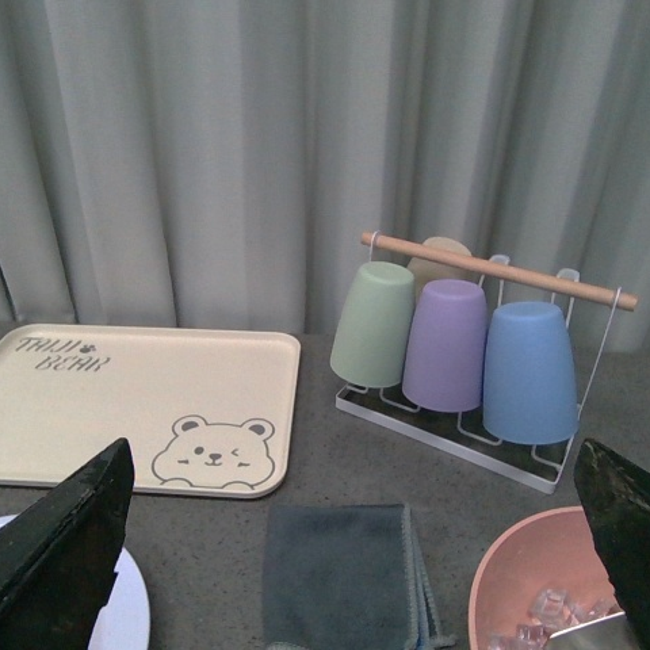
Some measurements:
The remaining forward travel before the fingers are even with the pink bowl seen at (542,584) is 15.1 centimeters.
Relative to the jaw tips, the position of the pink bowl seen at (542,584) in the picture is lower.
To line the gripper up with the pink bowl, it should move 15.6 centimeters right and 25.8 centimeters down.
